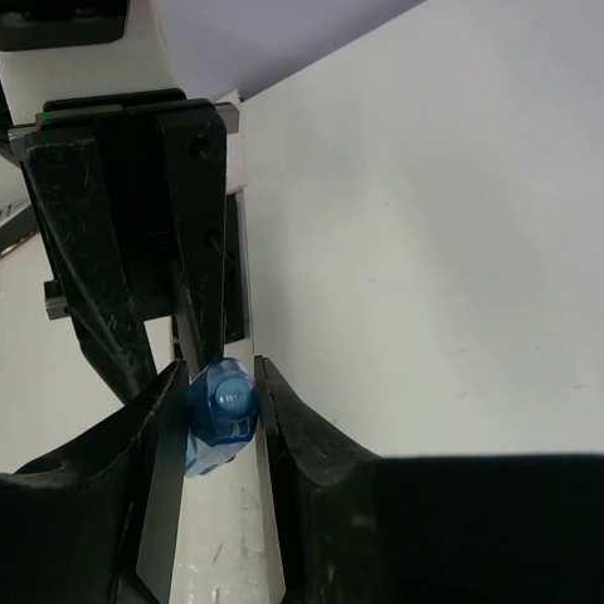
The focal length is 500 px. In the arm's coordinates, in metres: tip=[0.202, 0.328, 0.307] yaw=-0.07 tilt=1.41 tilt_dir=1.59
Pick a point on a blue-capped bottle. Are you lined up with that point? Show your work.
Blue-capped bottle: pixel (222, 390)
Going straight down, the gripper lands at: (424, 497)
Error right in the image ≈ 0.009 m (measured in the arm's xy plane; from this camera angle, the point appears left of the landing spot)
Error up in the image ≈ -0.013 m (measured in the arm's xy plane; from this camera angle, the point appears above the landing spot)
Image right, in the arm's axes = (cos(yaw), sin(yaw)) = (cos(-0.07), sin(-0.07)) = (0.998, -0.070)
Image up, in the arm's axes = (-sin(yaw), cos(yaw)) = (0.070, 0.998)
Move = error right · image right + error up · image up = 0.009 · (0.998, -0.070) + (-0.013) · (0.070, 0.998) = (0.008, -0.014) m
Goal = tip + move = (0.202, 0.328) + (0.008, -0.014) = (0.210, 0.314) m
Distance to move = √(0.008² + (-0.014)²) = 0.016 m
Lined up (within 0.02 m)? 0.016 < 0.02, so yes
